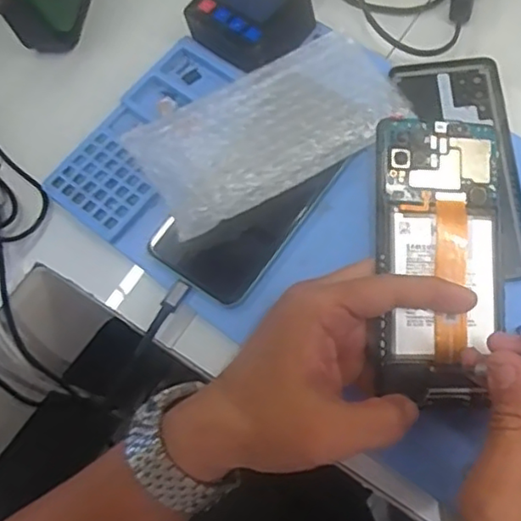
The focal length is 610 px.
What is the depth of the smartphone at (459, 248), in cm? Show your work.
Edges: (442, 121), (437, 401)
True size across the view ≈ 15.6 cm
Size in the image = √((442 − 437)² + (401 − 121)²) = 280 px
Distance from the camera = focal length × true size ÷ size in the image = 610 × 15.6 ÷ 280 = 34.0 cm
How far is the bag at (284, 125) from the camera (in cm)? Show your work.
Edges: (150, 183), (385, 64)
True size across the view ≈ 17.5 cm
Size in the image = √((385 − 150)² + (183 − 64)²) = 263 px
Distance from the camera = focal length × true size ÷ size in the image = 610 × 17.5 ÷ 263 = 40.6 cm
